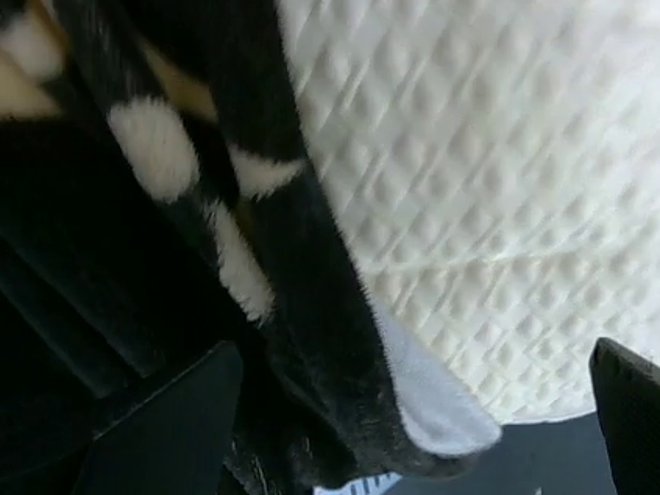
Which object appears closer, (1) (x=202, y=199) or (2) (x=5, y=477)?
(2) (x=5, y=477)

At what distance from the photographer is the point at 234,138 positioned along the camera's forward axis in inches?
6.33

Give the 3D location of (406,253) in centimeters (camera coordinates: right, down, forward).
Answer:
(2.4, 0.2, 19.0)

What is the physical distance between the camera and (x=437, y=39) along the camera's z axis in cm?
16.1

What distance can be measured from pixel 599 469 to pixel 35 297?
0.685 meters

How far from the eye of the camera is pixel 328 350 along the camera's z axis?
0.601 ft

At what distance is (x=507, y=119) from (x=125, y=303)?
124mm

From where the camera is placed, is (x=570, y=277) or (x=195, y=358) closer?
(x=195, y=358)

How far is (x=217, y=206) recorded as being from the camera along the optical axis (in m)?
0.170

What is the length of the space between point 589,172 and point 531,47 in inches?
1.66

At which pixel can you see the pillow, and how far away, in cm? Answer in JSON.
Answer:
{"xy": [553, 181], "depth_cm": 17.7}

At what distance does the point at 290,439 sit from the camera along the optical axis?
21.9cm

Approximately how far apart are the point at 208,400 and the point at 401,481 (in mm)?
360

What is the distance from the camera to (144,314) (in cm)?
19.2

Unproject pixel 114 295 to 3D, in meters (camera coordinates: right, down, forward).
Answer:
(-0.063, 0.014, 0.187)

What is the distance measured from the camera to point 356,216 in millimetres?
183

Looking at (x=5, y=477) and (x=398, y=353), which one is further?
(x=398, y=353)

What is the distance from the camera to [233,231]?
17.4 cm
